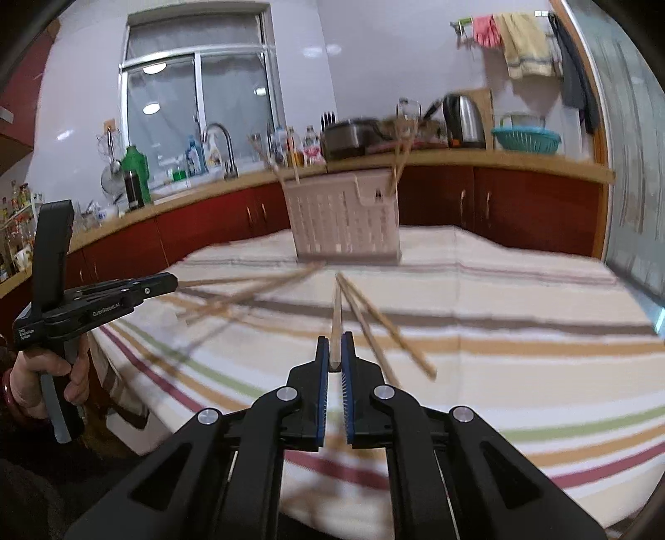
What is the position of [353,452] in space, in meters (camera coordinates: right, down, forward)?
(0.013, 0.113, 0.140)

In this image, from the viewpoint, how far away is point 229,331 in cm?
29.0

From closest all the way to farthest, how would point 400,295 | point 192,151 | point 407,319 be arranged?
1. point 407,319
2. point 400,295
3. point 192,151

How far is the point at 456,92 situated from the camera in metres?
0.908

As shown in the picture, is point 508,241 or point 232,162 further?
point 232,162

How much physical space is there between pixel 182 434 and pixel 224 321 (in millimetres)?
276

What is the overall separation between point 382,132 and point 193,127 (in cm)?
120.5

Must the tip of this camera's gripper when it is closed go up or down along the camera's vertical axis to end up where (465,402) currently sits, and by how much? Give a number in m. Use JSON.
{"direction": "down", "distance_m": 0.055}

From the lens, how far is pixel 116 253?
0.669 m

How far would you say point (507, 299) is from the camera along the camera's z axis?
10.17 inches

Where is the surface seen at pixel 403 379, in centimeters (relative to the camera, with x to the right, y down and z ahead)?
(5.7, 8.1, 19.2)

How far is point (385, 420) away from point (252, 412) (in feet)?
0.137

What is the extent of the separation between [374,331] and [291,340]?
87 mm

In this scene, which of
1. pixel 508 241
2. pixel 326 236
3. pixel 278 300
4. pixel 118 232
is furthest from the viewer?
pixel 118 232

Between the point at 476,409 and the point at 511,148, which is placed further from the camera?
the point at 511,148

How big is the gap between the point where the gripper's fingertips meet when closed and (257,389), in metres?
0.116

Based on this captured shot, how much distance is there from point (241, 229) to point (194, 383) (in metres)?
0.835

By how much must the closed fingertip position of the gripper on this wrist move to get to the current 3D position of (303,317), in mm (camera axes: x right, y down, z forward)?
(-37, 8, 169)

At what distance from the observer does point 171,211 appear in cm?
76.9

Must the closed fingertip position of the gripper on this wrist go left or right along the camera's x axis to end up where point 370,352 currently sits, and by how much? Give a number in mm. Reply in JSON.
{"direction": "right", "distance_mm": 32}

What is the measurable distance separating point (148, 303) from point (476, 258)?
60.3 cm

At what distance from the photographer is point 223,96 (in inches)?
51.57

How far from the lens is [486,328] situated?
223 millimetres

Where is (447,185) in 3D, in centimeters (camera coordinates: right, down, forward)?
(34.1, -28.2, 67.2)

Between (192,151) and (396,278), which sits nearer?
(396,278)

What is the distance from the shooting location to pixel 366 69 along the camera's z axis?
1.257 m

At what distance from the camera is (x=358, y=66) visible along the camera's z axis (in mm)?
1291
